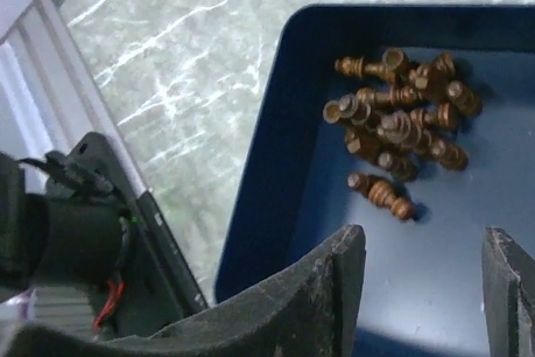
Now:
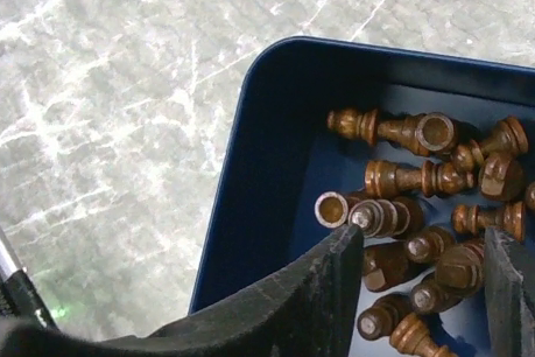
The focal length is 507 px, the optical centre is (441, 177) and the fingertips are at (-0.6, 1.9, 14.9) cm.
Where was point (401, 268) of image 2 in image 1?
[373, 145]
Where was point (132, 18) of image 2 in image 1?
[224, 25]
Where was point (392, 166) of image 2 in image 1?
[373, 90]
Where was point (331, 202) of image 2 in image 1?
[333, 108]
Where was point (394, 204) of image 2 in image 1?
[371, 108]
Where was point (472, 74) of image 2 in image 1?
[425, 23]
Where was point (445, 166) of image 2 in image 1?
[405, 87]
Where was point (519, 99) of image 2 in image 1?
[456, 44]
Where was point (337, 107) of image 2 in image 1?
[340, 57]
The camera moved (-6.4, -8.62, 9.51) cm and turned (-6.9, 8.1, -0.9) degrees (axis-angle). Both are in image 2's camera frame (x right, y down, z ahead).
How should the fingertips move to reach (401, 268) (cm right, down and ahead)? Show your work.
Same point in image 1: (373, 145)
Lens distortion: small
With the camera's turn undone = (373, 145) rotated by (6.9, -8.1, 0.9) degrees = (297, 79)
Parallax in y = 79 - 268 = -189 px
Pixels from centre = 79 - 177 = -98 px
Depth = (focal length * move down - pixels from centre * move ahead) / parallax = (507 * (-8.62) - (-98) * 9.51) / (-189) = (-4370.34 - (-931.98)) / (-189) = -3438.36 / (-189) = 18.2 cm
Right of the camera = (x - centre x) * depth / focal length = (401 - 441) * 18.2 / 507 = -1.4 cm
Down from the camera = (y - centre y) * depth / focal length = (268 - 177) * 18.2 / 507 = 3.3 cm
Offset = (right, down, depth) - fingertips = (-1.4, 3.3, 18.2) - (-0.6, 1.9, 14.9) = (-0.8, 1.4, 3.3) cm
Between the fingers? no
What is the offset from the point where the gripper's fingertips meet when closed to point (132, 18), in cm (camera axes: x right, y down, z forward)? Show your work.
Same point in image 1: (224, 25)
Lens distortion: small
With the camera's turn undone = (224, 25) rotated by (6.9, -8.1, 0.9) degrees = (123, -64)
Parallax in y = -64 - 18 = -82 px
Pixels from centre = -64 - 177 = -241 px
Depth = (focal length * move down - pixels from centre * move ahead) / parallax = (507 * (-8.62) - (-241) * 9.51) / (-82) = (-4370.34 - (-2291.91)) / (-82) = -2078.43 / (-82) = 25.3 cm
Right of the camera ≈ -15.6 cm
Down from the camera ≈ -8.1 cm
Offset = (right, down, depth) - fingertips = (-15.6, -8.1, 25.3) - (-0.6, 1.9, 14.9) = (-15.0, -10.0, 10.4) cm
Between the fingers? no
